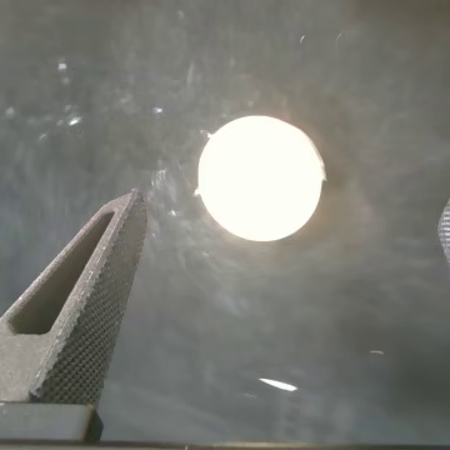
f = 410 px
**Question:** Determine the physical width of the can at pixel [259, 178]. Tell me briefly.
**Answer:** It's about 6.9 centimeters across.

